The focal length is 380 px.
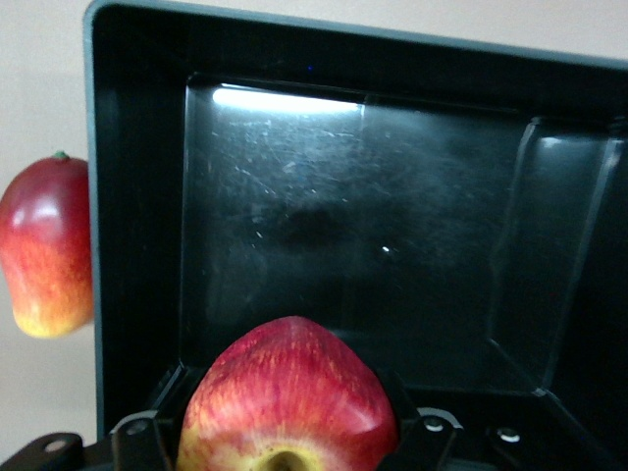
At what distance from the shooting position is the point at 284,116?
25.6 centimetres

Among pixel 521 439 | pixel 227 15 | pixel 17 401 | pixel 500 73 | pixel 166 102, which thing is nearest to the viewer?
pixel 521 439

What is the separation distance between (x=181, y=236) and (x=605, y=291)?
0.303m

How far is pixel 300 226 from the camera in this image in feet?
0.897

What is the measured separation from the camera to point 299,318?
0.166m

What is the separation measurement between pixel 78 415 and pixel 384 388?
0.289 m

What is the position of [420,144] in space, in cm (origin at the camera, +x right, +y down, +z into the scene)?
(7.1, -6.6, 26.2)

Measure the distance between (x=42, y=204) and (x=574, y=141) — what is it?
1.126 ft

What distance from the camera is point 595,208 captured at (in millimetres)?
276

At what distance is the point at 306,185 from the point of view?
26.7 cm

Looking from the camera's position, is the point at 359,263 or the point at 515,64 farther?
the point at 359,263

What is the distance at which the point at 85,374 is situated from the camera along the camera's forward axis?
11.66 inches

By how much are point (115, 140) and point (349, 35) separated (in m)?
0.117

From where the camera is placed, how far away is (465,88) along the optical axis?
0.221 meters

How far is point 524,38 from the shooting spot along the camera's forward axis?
251 mm

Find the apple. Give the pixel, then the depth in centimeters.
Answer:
(287, 398), 11.5 centimeters

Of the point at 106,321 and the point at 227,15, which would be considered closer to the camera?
the point at 227,15

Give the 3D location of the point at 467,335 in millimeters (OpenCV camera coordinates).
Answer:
(118, 75, 297)
